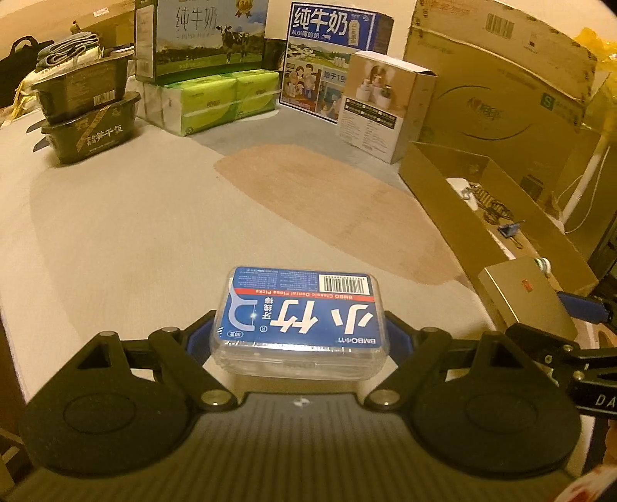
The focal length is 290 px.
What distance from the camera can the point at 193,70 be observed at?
46.2 cm

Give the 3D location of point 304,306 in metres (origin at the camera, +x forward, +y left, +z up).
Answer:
(0.128, -0.001, -0.028)

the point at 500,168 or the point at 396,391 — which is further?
the point at 500,168

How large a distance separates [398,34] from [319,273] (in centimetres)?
65.8

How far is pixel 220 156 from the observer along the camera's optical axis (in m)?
0.433

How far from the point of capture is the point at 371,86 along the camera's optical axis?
44.0 centimetres

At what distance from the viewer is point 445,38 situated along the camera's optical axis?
0.403 metres

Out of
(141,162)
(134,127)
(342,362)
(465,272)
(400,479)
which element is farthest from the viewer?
(134,127)

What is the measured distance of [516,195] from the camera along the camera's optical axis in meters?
0.412

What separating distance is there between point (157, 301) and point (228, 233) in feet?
0.363

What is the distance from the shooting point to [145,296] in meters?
0.235

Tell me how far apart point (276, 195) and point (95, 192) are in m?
0.268

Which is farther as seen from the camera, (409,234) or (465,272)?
(409,234)

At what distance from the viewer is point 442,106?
487 mm

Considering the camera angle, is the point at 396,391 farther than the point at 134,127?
No

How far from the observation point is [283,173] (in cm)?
41.7

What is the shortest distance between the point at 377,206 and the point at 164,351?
13.99 inches

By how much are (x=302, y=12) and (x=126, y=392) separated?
2.353 feet

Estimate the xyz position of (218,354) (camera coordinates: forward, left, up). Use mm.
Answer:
(111, 34, -46)

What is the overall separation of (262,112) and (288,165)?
0.248 meters

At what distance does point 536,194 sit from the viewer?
440 millimetres

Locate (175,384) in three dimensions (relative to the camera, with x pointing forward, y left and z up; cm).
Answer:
(6.5, 3.4, -3.7)

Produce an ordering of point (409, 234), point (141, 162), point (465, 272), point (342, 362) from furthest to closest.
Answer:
point (141, 162), point (409, 234), point (465, 272), point (342, 362)
